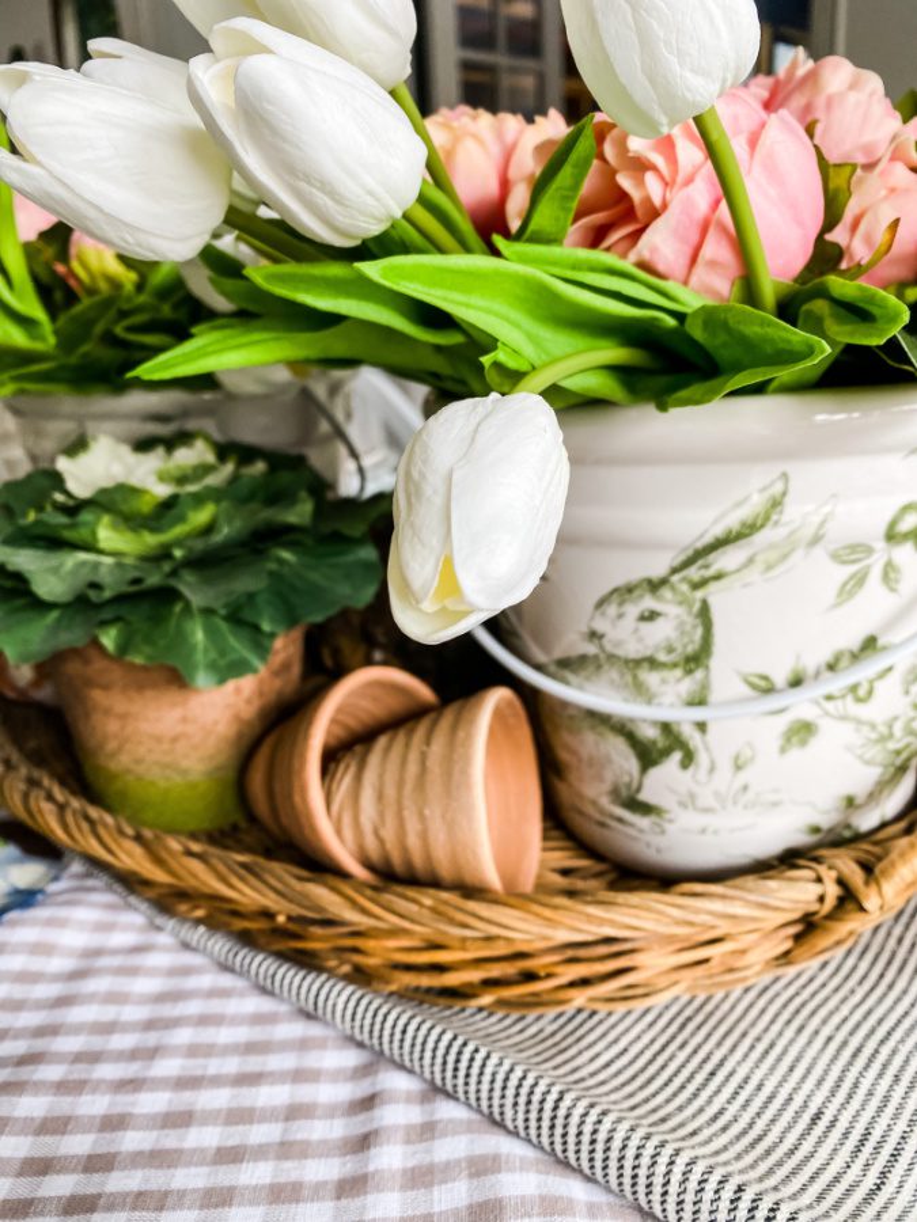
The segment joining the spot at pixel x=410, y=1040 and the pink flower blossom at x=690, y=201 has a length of 296 mm.
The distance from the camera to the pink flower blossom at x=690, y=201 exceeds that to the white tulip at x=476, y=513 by 80 mm.
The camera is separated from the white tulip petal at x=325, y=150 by 375 mm.
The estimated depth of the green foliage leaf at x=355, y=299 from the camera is 445 mm.
